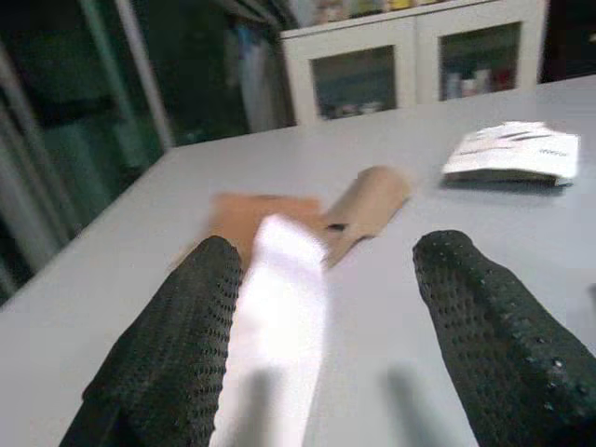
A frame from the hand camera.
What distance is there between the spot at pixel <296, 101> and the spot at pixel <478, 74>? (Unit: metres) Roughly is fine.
Approx. 0.56 m
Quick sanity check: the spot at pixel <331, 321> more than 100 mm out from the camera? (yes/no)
Yes
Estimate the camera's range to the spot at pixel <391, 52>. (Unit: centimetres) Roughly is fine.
Approx. 104 cm
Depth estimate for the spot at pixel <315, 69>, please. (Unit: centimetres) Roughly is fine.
Approx. 105 cm
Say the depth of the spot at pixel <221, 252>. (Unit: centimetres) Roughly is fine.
Approx. 9 cm
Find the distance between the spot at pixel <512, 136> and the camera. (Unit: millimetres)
Approx. 387 mm
